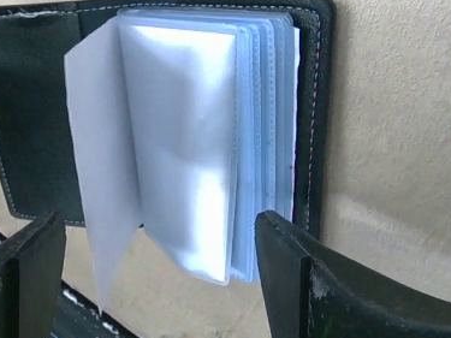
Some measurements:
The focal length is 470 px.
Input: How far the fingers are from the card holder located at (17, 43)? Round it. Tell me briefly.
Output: The card holder located at (17, 43) sits 10 cm from the gripper's fingertips.
